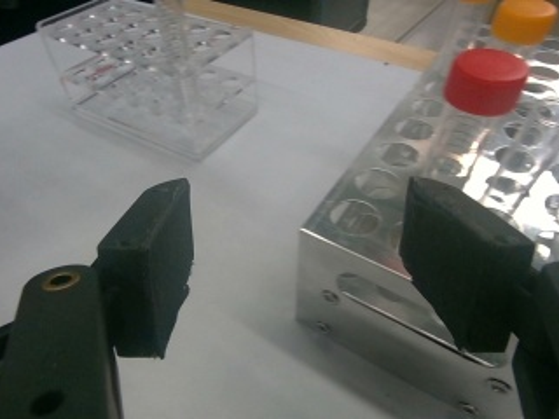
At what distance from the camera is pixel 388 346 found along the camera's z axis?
6.63 inches

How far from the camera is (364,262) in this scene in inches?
5.56

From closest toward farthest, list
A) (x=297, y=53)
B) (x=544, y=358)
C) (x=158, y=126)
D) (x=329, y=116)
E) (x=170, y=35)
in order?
(x=544, y=358) → (x=170, y=35) → (x=158, y=126) → (x=329, y=116) → (x=297, y=53)

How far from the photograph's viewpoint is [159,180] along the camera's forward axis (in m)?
0.277

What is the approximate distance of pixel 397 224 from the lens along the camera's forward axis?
0.488 ft

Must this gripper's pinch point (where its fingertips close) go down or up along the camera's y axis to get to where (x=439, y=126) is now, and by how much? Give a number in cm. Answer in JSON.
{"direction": "up", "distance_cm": 4.9}

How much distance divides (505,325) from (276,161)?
0.744 feet

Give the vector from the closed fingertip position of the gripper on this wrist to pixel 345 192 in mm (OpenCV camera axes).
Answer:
(22, -13, 49)

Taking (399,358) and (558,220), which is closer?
(558,220)

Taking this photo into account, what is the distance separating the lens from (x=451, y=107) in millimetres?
115

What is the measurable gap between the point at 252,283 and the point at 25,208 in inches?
6.74

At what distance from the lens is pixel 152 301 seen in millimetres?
72

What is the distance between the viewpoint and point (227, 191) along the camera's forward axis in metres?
0.269

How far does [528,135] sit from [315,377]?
157mm

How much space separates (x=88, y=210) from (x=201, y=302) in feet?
0.370

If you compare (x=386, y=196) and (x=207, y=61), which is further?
(x=207, y=61)

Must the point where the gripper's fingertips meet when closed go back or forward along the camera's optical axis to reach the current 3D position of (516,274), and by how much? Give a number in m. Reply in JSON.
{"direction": "back", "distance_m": 0.039}

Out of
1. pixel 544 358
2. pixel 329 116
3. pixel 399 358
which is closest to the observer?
pixel 544 358

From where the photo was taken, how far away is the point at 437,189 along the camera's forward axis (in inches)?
3.70

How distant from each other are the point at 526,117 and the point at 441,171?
70 millimetres

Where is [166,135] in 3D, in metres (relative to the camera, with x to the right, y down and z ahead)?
(-0.088, -0.058, 0.295)

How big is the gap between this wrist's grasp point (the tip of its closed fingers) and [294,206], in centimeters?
14.5

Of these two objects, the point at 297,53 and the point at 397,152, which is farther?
the point at 297,53

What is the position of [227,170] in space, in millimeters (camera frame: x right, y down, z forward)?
(-39, -29, 285)

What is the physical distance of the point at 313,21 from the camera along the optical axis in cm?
150.2

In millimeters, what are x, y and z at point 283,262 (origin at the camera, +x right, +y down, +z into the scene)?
(2, 32, 226)

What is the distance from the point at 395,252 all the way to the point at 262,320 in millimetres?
90
